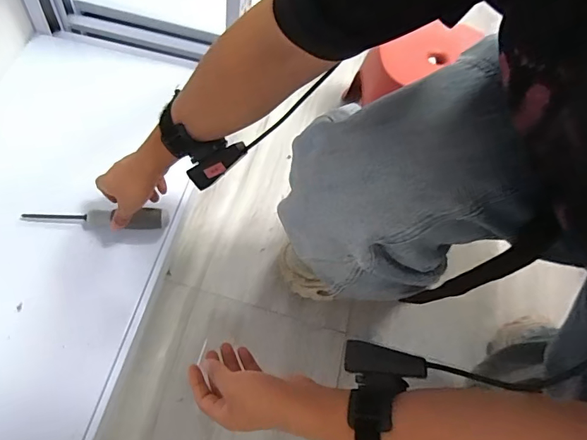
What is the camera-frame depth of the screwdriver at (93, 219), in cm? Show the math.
Edge pixels: (19, 218), (166, 218)
True size parallel to the image plane ≈ 20.9 cm
Size in pixels = 166 - 19 = 147 px
Focal length ≈ 450 px
Depth = focal length · true size / size in pixels = 450 · 20.9 / 147 = 64.0 cm
